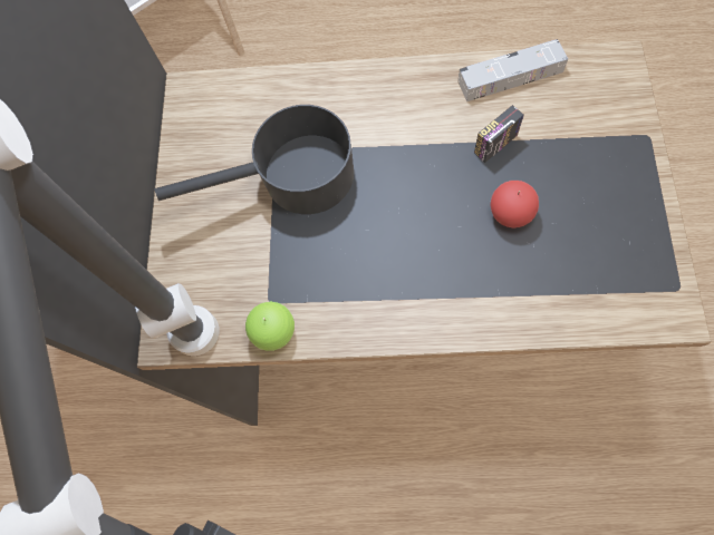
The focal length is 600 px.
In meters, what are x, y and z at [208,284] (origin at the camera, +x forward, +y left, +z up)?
(1.053, 0.259, -0.030)

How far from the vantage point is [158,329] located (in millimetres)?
873

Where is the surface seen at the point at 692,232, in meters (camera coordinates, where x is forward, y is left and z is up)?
(1.961, -1.097, 0.115)

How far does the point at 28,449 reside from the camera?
1.738 feet

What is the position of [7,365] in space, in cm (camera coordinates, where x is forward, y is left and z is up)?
(51.9, 29.9, -8.3)

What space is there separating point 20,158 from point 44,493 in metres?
0.293

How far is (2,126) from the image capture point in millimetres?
505

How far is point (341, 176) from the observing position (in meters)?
1.020

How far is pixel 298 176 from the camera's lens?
3.635 ft

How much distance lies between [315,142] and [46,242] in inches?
20.34

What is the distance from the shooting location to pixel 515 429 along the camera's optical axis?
1793 mm

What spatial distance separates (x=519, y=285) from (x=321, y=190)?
0.368m

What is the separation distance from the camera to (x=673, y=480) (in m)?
1.712

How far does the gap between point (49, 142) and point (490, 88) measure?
74.8cm

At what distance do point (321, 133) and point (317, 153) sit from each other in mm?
38

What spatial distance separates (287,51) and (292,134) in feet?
4.446

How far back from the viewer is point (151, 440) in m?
1.865

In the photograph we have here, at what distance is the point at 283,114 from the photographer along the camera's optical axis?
1.062 metres
